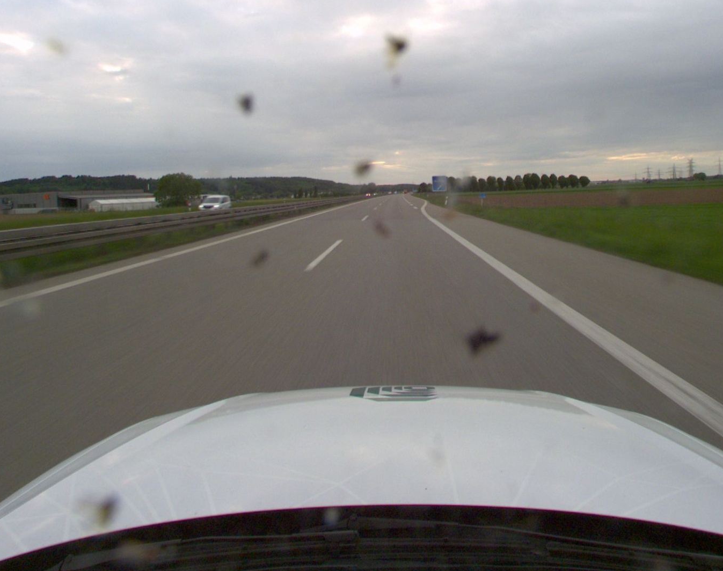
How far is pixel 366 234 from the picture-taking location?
740 inches

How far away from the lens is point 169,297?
8.00 m

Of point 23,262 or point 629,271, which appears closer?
point 629,271

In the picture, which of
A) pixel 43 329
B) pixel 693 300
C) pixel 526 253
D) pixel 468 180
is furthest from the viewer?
pixel 468 180

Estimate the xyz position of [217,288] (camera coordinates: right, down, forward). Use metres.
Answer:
(-2.31, 0.02, 8.70)

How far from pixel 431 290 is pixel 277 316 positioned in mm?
2530

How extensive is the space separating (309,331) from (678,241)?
312 inches

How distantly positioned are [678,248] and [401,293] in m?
6.04

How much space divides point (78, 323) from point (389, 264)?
19.2 ft

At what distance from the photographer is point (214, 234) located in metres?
19.4

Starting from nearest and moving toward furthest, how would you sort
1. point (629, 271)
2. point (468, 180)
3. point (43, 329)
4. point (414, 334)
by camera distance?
point (414, 334) < point (43, 329) < point (629, 271) < point (468, 180)

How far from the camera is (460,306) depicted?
6.87 meters

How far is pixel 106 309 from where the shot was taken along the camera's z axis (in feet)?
24.3

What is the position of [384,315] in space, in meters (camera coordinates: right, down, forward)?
(0.30, 0.33, 6.56)

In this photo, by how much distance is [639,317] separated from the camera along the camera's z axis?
609 centimetres

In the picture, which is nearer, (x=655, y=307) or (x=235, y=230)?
(x=655, y=307)

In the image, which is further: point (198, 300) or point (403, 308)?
point (198, 300)

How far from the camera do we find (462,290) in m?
8.02

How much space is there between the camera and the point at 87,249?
42.1ft

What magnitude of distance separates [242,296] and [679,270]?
774 cm

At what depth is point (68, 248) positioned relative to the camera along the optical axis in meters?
11.5

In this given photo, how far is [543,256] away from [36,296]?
9.78 m

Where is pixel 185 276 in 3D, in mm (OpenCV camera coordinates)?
(-3277, -220, 10088)
